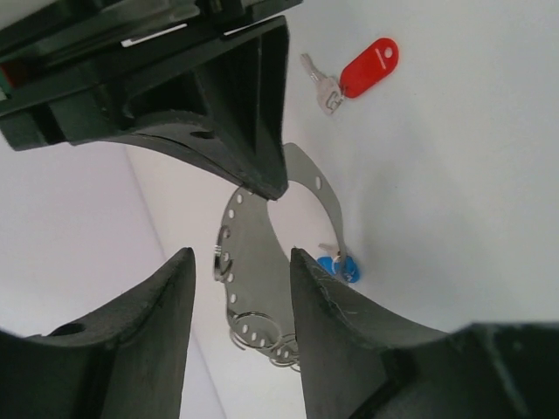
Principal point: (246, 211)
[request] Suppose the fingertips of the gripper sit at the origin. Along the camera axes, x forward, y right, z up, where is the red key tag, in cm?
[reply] (8.5, 8.2, 10.9)
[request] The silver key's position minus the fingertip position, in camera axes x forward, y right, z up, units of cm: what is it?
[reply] (12.2, 6.3, 10.1)
